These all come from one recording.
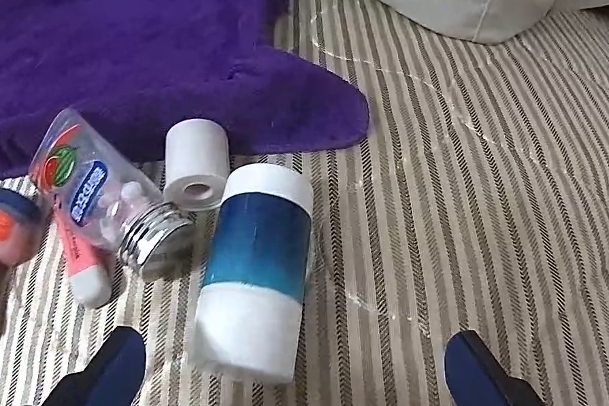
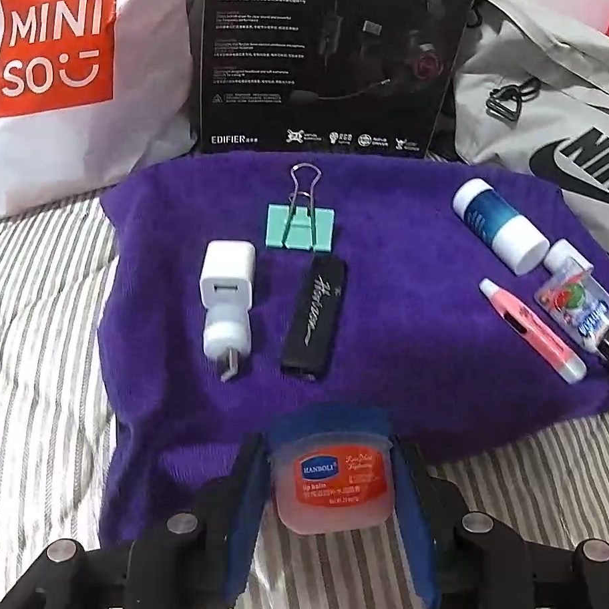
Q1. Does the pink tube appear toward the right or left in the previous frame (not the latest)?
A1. left

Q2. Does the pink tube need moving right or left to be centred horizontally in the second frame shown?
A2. left

